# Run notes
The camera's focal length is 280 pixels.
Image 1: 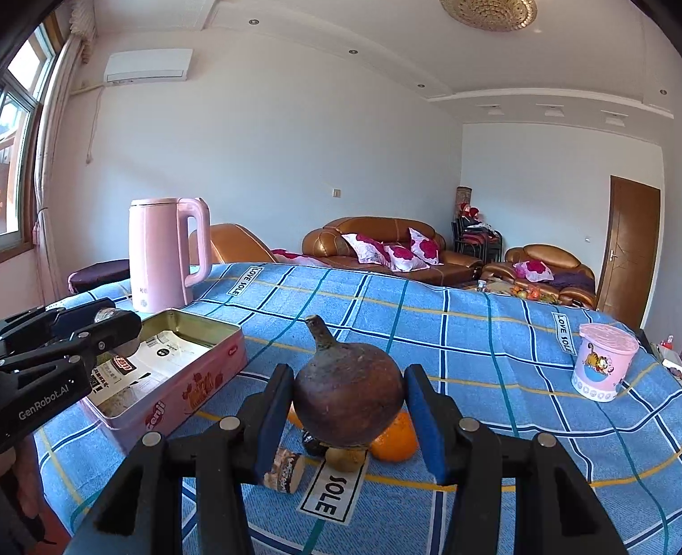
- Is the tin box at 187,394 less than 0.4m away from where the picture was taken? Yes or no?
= yes
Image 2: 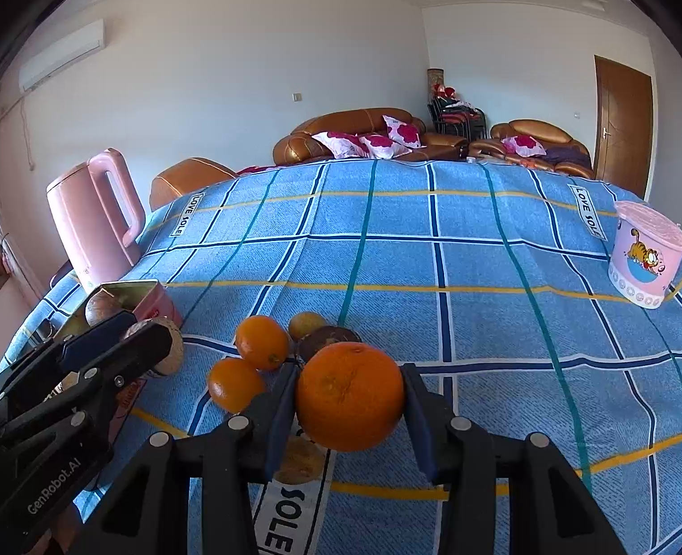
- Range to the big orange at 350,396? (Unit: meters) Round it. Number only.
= 0.1
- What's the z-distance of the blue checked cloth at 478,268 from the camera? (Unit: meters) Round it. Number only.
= 0.2
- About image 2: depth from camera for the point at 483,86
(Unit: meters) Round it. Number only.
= 2.8
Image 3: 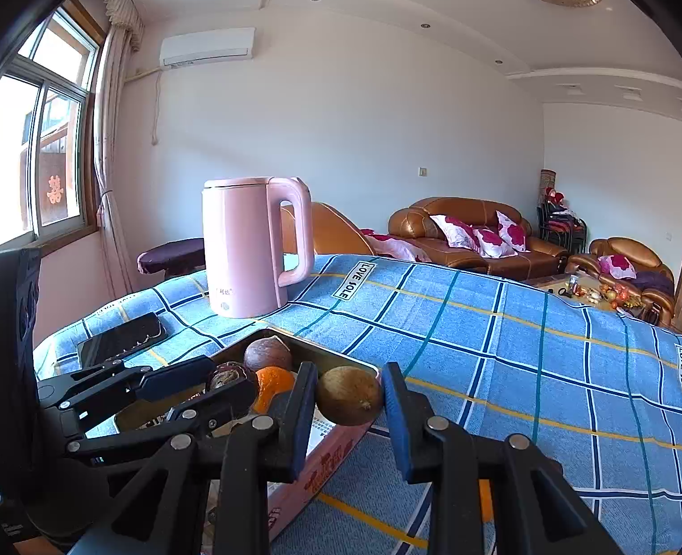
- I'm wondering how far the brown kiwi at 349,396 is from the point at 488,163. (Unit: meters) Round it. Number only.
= 3.6
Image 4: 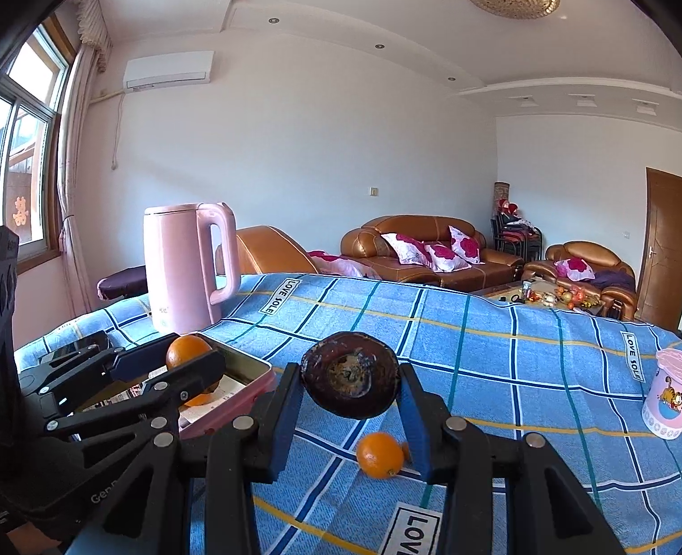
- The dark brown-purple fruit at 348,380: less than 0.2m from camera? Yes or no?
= yes
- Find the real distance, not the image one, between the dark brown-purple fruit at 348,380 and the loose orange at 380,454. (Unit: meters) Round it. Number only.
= 0.1
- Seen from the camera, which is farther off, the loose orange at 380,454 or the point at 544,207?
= point at 544,207
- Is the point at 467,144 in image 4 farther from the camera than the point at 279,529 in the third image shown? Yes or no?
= yes
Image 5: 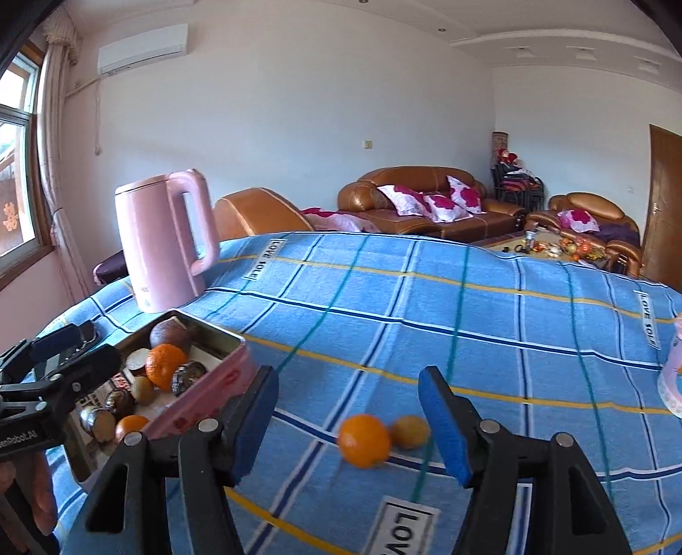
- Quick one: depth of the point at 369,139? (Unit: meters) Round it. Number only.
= 2.6
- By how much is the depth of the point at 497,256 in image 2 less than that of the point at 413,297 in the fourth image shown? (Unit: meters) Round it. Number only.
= 0.2
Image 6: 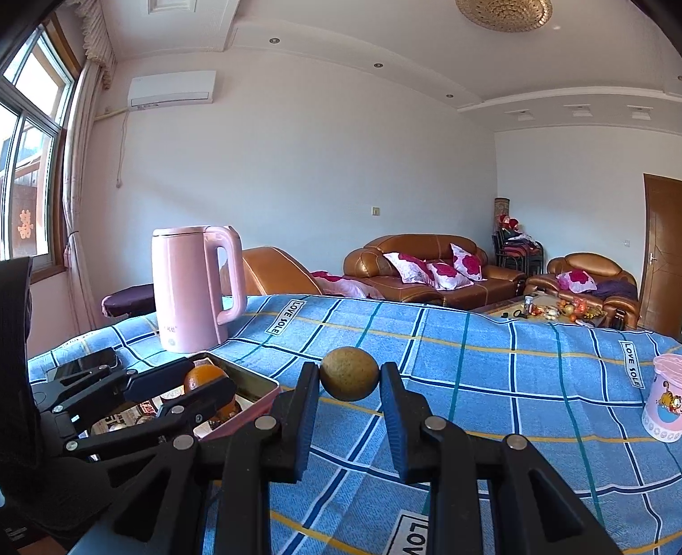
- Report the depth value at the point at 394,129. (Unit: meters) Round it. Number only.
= 2.8
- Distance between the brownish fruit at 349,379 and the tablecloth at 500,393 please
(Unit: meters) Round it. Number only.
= 0.3
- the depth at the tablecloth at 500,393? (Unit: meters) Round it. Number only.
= 0.3
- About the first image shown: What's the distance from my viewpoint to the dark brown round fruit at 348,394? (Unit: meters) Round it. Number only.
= 0.1
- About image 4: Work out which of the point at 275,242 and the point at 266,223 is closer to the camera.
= point at 275,242
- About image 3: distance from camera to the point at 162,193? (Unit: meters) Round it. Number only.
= 1.8
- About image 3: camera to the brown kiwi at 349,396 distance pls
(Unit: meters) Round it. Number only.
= 0.1
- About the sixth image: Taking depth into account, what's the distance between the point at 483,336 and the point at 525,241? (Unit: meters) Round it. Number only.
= 3.7
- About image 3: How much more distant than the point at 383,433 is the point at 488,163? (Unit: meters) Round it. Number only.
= 2.6
